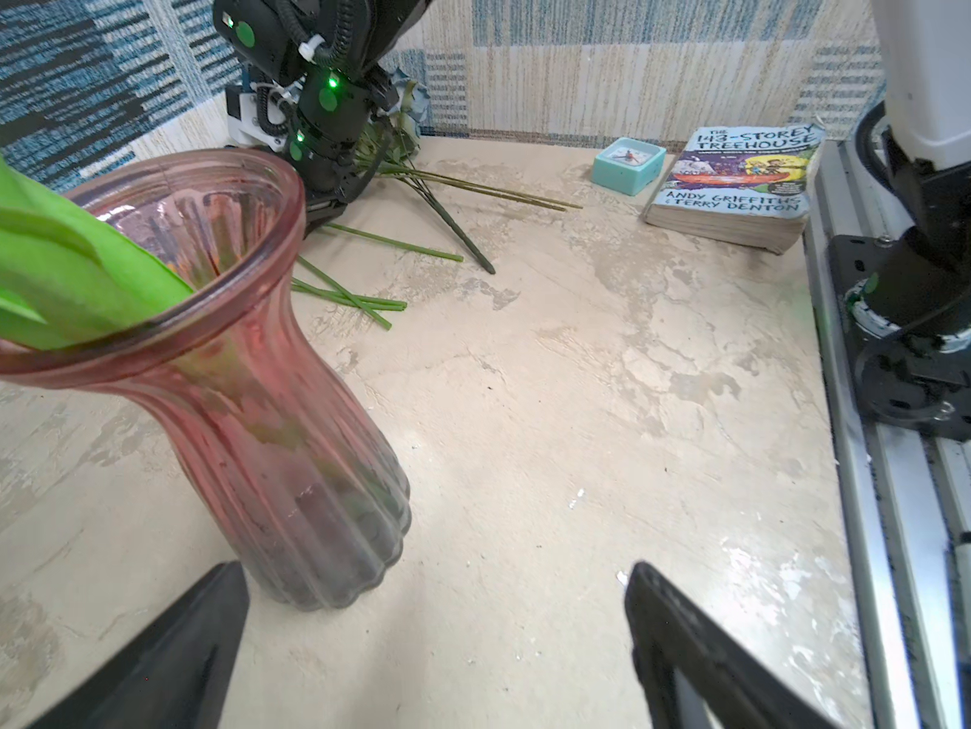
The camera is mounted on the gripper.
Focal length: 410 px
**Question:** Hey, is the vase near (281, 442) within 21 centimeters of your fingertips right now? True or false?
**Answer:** true

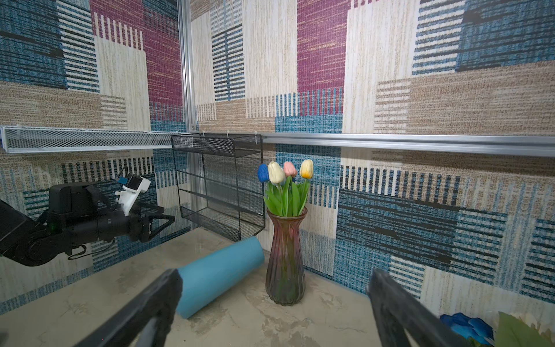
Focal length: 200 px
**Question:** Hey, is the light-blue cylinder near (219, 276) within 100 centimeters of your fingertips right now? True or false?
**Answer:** true

